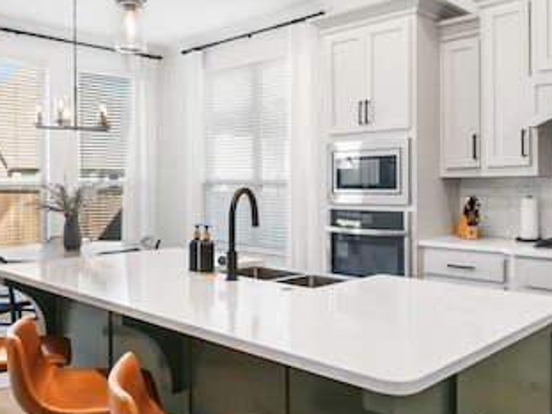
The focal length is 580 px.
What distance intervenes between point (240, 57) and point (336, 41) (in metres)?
1.96

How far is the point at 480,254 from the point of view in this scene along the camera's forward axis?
3.52 meters

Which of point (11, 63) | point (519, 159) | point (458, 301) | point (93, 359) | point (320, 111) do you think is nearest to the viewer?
point (458, 301)

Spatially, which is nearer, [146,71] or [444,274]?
[444,274]

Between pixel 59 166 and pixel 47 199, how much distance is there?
0.38 metres

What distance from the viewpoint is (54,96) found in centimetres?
611

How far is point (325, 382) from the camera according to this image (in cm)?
161

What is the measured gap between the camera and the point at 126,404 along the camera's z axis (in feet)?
4.01

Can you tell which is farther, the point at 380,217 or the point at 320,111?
the point at 320,111

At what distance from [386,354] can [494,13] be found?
9.96 ft

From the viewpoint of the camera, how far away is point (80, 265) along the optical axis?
2.64m

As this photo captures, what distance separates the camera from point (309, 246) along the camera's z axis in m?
5.16

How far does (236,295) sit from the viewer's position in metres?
1.90

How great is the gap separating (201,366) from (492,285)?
7.03 feet

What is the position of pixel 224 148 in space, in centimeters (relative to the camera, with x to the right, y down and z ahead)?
(-55, -64, 628)

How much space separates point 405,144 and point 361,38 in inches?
34.1

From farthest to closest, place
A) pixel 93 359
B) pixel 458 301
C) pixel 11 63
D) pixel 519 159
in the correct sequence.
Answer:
pixel 11 63 → pixel 519 159 → pixel 93 359 → pixel 458 301

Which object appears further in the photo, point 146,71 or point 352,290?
point 146,71

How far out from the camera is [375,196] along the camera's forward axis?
399 centimetres

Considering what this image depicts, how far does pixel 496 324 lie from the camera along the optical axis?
1545mm

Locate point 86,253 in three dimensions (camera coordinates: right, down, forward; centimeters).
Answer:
(-153, 37, 473)

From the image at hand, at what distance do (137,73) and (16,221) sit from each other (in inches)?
83.0

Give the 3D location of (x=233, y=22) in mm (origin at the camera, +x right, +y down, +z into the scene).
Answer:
(-429, -1890, 5870)
